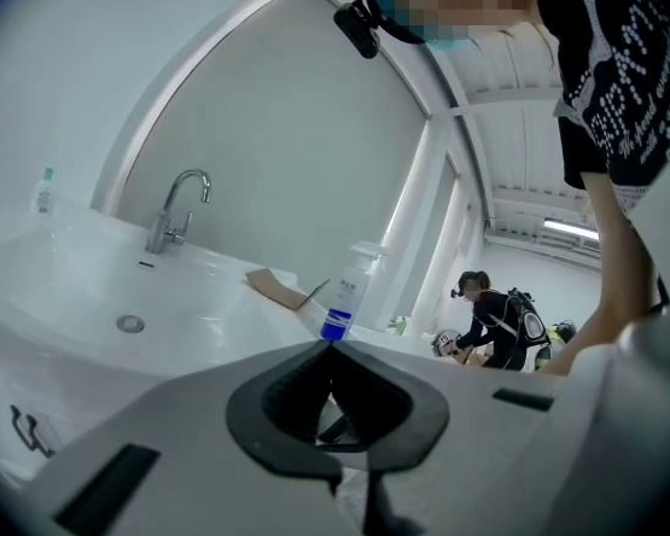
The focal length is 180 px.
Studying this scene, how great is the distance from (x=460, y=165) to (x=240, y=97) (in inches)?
87.81

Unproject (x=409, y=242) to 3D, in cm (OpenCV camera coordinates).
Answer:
(54.0, -18.1, 123.9)

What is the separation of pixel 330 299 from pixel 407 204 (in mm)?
917

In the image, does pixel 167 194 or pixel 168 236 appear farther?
pixel 167 194

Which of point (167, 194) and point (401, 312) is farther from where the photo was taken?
point (401, 312)

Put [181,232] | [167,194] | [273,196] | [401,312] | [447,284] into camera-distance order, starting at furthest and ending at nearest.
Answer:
[447,284] → [401,312] → [273,196] → [167,194] → [181,232]

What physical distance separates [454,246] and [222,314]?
2.225 m

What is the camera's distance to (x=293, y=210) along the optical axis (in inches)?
32.62

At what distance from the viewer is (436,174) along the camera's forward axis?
1254 mm

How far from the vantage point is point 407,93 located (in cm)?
103.4

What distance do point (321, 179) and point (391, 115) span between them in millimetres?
809

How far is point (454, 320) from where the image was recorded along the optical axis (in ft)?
8.262

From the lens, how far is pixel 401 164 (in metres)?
1.204

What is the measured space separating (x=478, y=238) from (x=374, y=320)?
2.508m

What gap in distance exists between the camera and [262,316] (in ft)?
1.353

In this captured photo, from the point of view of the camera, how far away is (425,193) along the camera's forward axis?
1.217 meters

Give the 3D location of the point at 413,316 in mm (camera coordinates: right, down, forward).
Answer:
(899, 572, 1978)

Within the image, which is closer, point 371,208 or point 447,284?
point 371,208

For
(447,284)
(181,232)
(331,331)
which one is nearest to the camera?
(331,331)

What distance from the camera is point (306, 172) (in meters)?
0.802

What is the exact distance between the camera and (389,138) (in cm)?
105.6

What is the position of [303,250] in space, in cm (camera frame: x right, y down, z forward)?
(-16.4, -9.1, 93.0)

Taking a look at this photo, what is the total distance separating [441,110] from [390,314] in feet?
5.967
